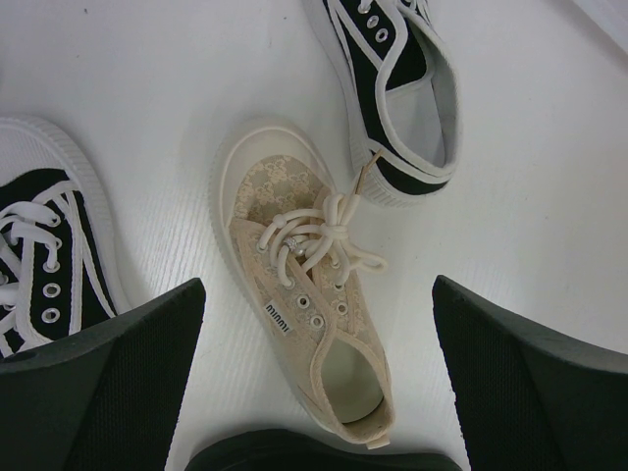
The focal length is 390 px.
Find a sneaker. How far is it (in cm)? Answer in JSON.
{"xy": [280, 215], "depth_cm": 26.4}
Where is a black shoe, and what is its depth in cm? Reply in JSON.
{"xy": [260, 450], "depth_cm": 29.8}
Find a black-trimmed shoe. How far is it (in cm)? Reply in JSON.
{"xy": [60, 282], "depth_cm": 23.7}
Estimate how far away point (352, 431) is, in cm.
25.7
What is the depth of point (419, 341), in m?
0.349
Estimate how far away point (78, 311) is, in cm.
24.0
